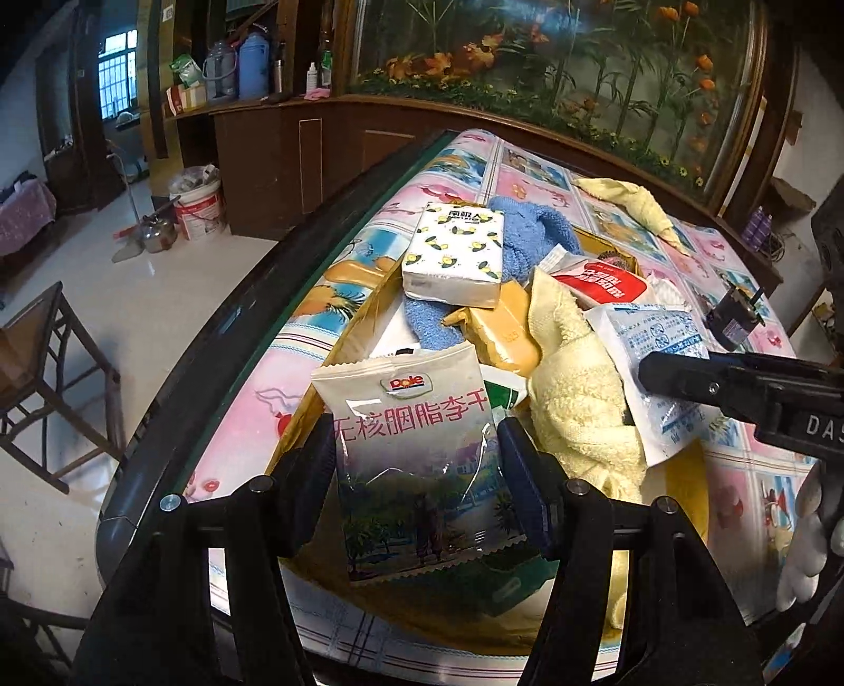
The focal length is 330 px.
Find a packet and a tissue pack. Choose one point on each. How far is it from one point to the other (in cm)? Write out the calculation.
Packet: at (635, 345), depth: about 13.0 cm
Tissue pack: at (455, 253), depth: about 17.6 cm
Difference across the image: about 9.7 cm
Depth difference = 17.6 - 13.0 = 4.6 cm
Distance = sqrt(difference across the image^2 + depth difference^2) = sqrt(9.7^2 + 4.6^2) = 10.7 cm
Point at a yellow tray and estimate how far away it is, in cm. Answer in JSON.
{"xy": [348, 337], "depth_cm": 14.6}
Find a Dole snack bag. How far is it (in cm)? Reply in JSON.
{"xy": [422, 453], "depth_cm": 10.7}
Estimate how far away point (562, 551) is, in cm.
6.1
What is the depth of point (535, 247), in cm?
21.2
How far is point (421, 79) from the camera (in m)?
1.005
